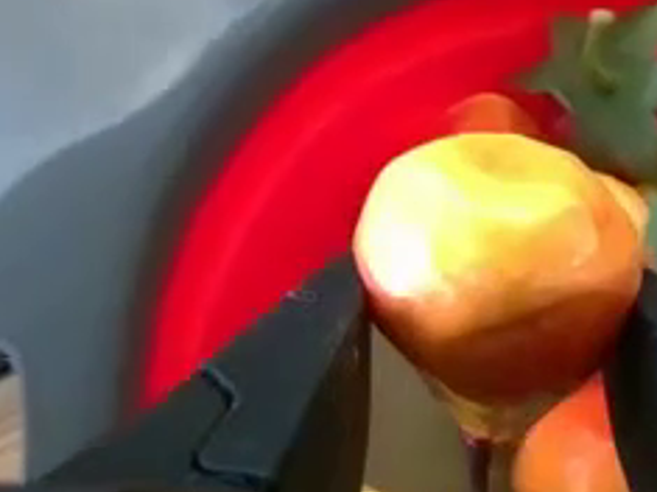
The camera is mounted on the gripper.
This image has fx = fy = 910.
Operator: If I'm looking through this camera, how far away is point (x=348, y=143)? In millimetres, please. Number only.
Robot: 177
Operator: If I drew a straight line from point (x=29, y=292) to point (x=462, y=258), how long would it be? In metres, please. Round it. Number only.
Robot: 0.07
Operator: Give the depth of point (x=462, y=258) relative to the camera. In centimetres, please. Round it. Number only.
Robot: 9
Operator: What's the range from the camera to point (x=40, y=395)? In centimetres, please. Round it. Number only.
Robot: 13
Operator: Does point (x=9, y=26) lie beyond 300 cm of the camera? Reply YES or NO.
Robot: NO
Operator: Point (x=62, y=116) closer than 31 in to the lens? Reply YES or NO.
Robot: NO
